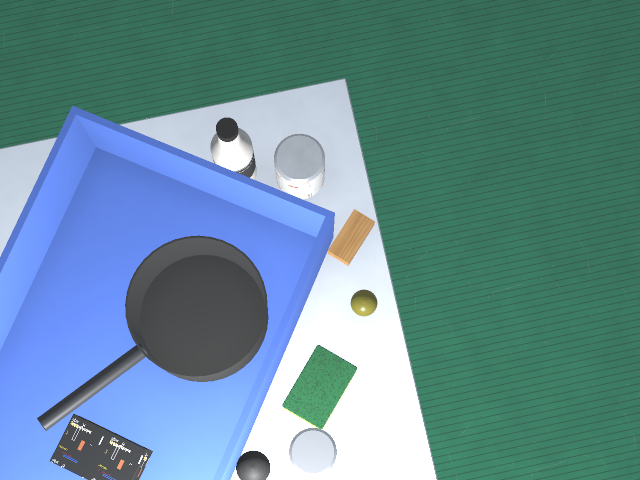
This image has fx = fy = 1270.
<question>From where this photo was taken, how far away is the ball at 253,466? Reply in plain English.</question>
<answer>Roughly 1.81 metres from the viewpoint.</answer>
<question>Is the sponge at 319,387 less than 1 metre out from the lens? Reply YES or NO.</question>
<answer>NO.</answer>
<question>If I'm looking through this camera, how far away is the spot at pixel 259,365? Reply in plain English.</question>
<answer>Roughly 1.89 metres.</answer>
